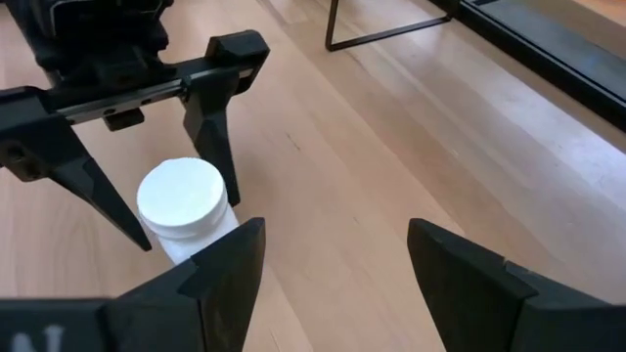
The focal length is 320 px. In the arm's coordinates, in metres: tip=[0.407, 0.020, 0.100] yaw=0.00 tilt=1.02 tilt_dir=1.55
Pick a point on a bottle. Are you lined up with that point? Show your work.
Bottle: pixel (186, 210)
Where the gripper would land, going straight down: (321, 317)
Gap right in the picture ≈ -0.065 m
Gap up in the picture ≈ 0.023 m
Picture right, in the arm's axes = (cos(yaw), sin(yaw)) = (cos(0.00), sin(0.00)) = (1.000, 0.000)
Picture up, in the arm's axes = (-sin(yaw), cos(yaw)) = (0.000, 1.000)
Move = gap right × picture right + gap up × picture up = -0.065 × (1.000, 0.000) + 0.023 × (0.000, 1.000) = (-0.065, 0.023) m
New position = tip + move = (0.407, 0.020) + (-0.065, 0.023) = (0.342, 0.043) m
Length of the move = √((-0.065)² + 0.023²) = 0.069 m
Lined up (within 0.02 m)? 0.069 ≥ 0.02, so no
